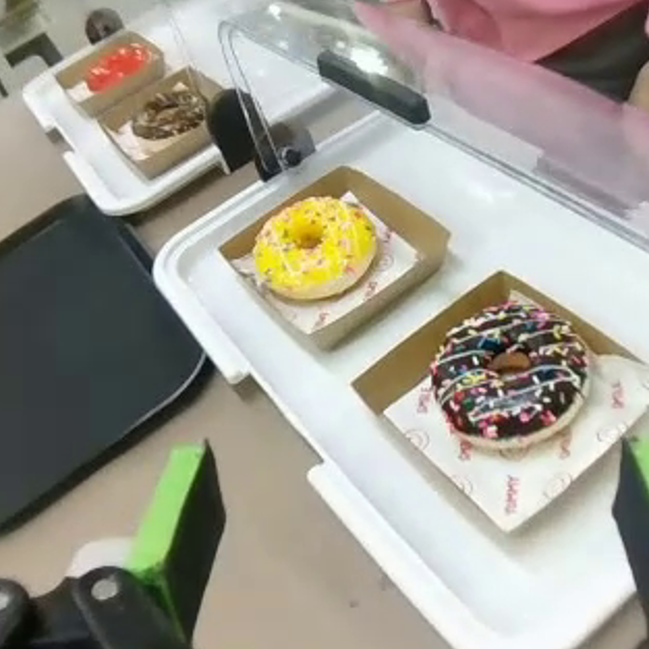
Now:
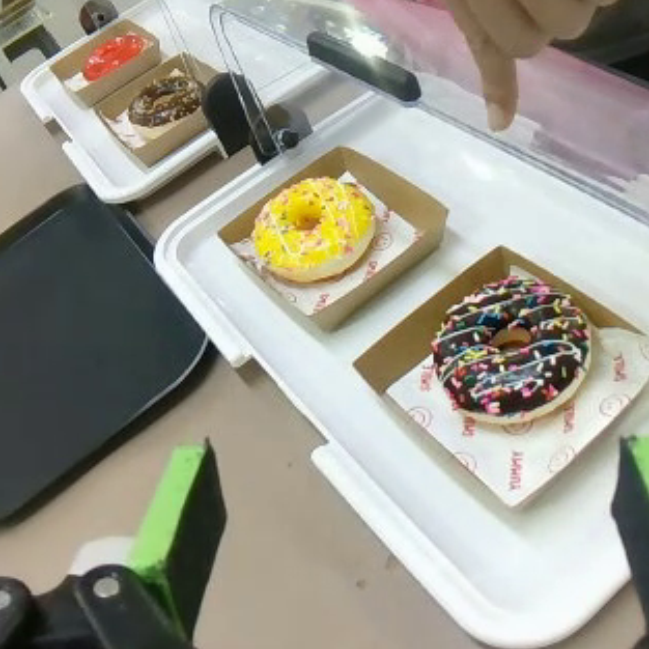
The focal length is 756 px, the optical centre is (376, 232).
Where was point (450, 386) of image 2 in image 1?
[448, 409]
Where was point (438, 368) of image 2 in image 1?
[436, 390]
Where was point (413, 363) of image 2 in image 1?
[411, 385]
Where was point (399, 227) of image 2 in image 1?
[400, 248]
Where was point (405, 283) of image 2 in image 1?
[405, 304]
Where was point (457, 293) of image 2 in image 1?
[457, 316]
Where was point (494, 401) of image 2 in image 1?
[492, 425]
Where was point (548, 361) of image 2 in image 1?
[547, 387]
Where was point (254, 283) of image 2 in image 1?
[253, 300]
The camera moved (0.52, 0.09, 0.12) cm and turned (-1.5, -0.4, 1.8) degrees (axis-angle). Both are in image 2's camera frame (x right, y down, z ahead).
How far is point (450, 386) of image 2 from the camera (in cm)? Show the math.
Match in image 1: (448, 409)
Lens distortion: small
Corrected for the turn = (448, 409) rotated by (1.5, 0.4, -1.8) degrees = (458, 386)
Disparity in x = 458 - 450 = 8 px, too small to triangulate
Depth ≈ 42.4 cm
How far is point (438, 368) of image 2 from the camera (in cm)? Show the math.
Match in image 1: (436, 390)
Lens distortion: small
Corrected for the turn = (436, 390) rotated by (1.5, 0.4, -1.8) degrees = (446, 368)
Disparity in x = 446 - 438 = 8 px, too small to triangulate
Depth ≈ 43.5 cm
